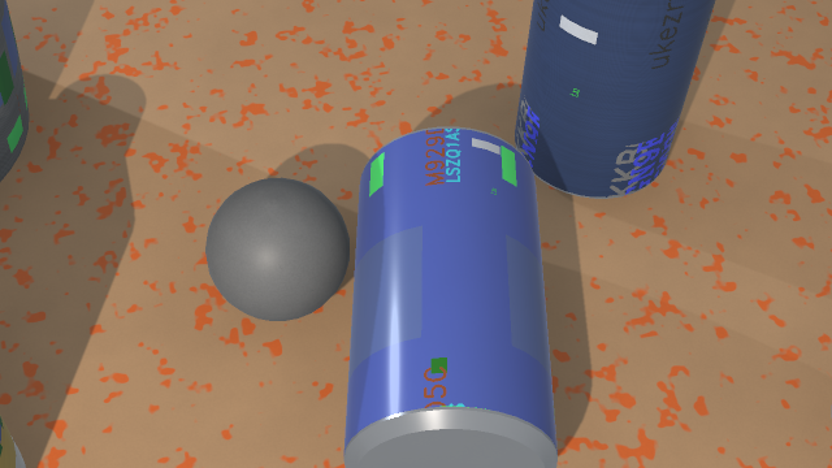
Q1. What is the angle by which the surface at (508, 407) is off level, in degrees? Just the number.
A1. 27

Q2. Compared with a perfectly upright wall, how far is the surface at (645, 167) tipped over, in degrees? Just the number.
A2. 0

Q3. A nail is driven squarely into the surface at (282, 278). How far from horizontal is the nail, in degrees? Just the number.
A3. 27

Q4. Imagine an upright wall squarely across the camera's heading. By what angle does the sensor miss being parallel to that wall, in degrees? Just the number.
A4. 51

